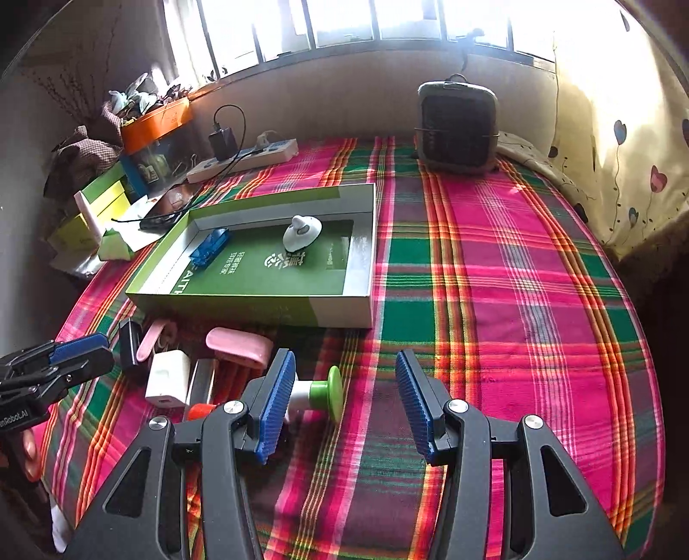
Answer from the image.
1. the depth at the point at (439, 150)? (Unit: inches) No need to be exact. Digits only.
12
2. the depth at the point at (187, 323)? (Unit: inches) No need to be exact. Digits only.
8
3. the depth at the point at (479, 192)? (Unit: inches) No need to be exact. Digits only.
11
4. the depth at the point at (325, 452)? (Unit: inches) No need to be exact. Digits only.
5
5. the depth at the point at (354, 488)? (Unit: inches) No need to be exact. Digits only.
4
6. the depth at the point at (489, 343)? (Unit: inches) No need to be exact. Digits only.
6
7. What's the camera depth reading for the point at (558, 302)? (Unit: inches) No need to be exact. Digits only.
6
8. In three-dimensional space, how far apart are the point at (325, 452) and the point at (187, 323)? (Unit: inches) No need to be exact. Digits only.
6
